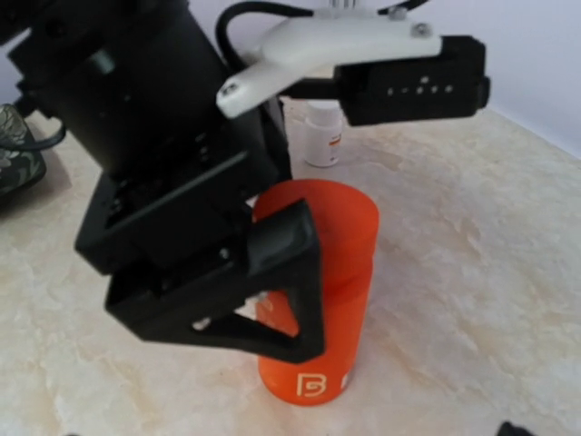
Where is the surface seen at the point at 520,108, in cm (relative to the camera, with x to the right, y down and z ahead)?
(28.8, -13.5, 52.5)

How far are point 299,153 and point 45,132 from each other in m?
0.277

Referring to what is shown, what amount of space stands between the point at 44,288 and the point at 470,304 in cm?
28.7

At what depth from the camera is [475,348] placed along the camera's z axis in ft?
0.862

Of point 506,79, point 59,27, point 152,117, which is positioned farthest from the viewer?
point 506,79

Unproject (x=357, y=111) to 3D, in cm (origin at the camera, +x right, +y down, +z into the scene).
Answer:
(2.4, -3.7, 15.5)

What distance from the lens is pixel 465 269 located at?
0.315 meters

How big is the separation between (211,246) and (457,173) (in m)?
0.334

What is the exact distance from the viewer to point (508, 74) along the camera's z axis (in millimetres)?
524

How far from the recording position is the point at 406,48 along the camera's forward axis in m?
0.137

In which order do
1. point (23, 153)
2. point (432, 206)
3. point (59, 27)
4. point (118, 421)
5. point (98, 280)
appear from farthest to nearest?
point (23, 153) → point (432, 206) → point (98, 280) → point (118, 421) → point (59, 27)

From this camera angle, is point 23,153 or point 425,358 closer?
point 425,358

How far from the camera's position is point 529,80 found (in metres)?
0.503

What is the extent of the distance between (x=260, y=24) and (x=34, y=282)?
549 mm

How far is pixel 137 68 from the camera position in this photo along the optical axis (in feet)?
0.410

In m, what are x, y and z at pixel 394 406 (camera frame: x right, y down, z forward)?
(0.058, 0.101, 0.235)

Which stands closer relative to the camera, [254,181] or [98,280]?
[254,181]

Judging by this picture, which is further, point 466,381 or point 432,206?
point 432,206

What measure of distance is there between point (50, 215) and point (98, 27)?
28.4 centimetres

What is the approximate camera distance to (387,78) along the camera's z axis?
14.5 cm

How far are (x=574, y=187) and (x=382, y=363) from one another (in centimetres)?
28.6

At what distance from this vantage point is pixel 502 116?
510 millimetres

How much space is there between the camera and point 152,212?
0.124m
